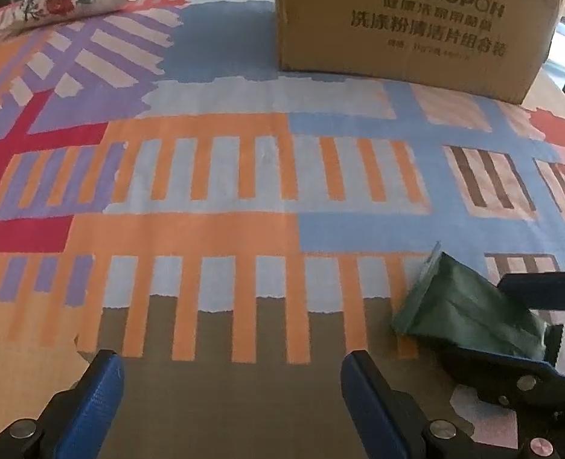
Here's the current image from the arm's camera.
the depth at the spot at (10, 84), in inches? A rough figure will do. 11in from the camera.
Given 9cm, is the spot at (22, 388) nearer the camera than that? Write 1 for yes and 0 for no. 0
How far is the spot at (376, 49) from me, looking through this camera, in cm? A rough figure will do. Approximately 25cm.
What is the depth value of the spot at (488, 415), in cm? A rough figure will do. Roughly 13cm.
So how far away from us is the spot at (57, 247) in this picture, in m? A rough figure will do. Estimated at 0.17m.
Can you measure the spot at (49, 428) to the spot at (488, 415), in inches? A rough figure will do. Somewhere around 7in.
